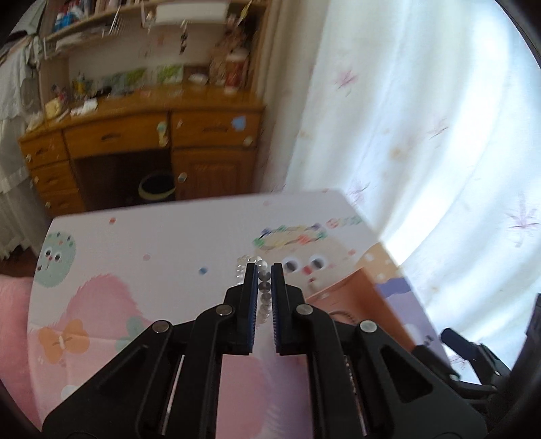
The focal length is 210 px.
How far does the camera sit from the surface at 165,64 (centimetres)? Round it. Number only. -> 87
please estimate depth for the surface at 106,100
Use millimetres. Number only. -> 652
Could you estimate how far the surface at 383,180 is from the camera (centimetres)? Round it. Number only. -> 35
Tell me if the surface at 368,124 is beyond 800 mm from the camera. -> No
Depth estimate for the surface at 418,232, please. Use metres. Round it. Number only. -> 0.29
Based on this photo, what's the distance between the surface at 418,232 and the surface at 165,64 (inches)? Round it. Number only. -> 53
